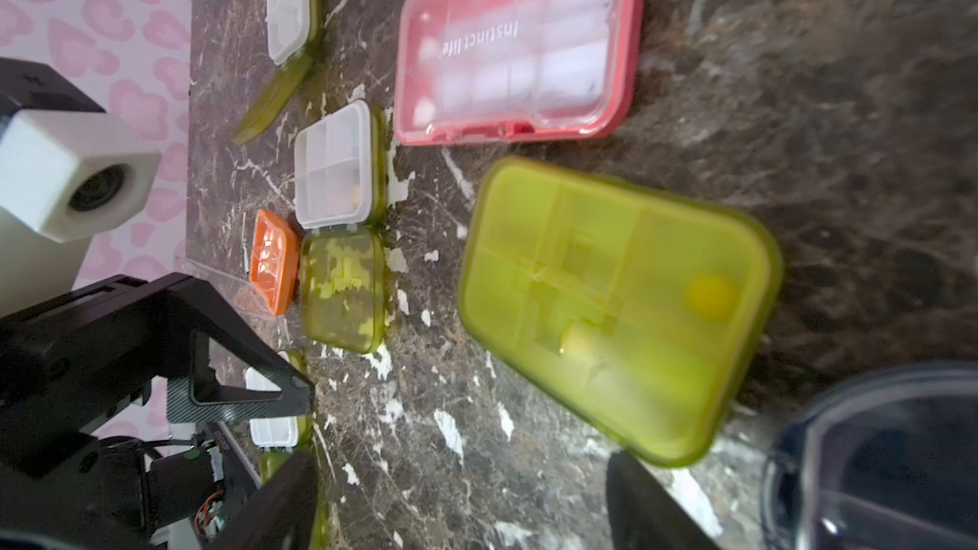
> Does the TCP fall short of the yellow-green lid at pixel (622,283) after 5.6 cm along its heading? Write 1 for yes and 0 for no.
0
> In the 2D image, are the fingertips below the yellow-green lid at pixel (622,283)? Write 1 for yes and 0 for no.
1
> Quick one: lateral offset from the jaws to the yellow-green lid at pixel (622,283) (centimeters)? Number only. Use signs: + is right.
4.8
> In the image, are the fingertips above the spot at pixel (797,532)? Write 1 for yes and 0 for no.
1
